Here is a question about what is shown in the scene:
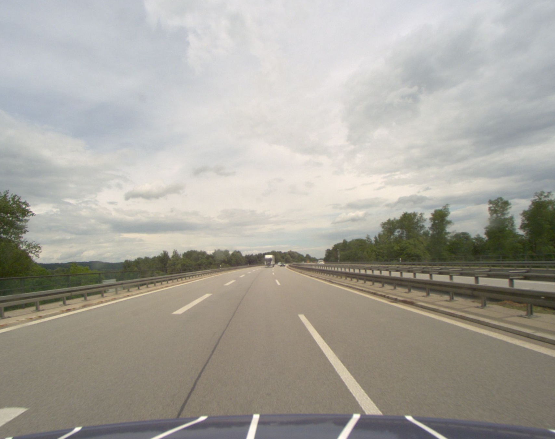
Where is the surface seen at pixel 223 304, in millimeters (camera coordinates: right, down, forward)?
(-2212, 3436, 11562)

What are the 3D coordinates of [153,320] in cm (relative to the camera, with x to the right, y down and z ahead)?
(-364, 295, 812)

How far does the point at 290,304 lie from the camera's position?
1116cm

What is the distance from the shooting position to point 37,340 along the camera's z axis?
233 inches

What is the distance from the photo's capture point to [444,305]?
9.39m

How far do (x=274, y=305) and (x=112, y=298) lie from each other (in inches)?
314

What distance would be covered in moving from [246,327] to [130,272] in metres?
13.6

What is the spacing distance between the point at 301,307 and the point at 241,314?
7.97 feet

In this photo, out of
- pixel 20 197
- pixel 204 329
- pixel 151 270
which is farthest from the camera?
pixel 20 197

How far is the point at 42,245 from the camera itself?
55.4m

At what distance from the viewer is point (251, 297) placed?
44.0ft

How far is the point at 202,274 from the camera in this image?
33860mm

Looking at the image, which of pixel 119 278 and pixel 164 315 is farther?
pixel 119 278

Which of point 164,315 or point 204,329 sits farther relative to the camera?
point 164,315

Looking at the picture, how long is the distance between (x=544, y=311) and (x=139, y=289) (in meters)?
17.4

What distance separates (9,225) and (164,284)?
138 feet

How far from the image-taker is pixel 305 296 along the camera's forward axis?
1379 centimetres

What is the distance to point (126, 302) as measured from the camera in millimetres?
12241

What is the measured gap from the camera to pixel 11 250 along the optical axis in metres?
52.7

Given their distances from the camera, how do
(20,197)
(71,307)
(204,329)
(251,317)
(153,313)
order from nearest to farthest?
1. (204,329)
2. (251,317)
3. (153,313)
4. (71,307)
5. (20,197)

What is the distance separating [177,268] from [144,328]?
21.3 metres

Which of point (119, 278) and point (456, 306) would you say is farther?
point (119, 278)

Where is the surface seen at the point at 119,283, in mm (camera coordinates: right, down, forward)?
(-7789, 3131, 13740)
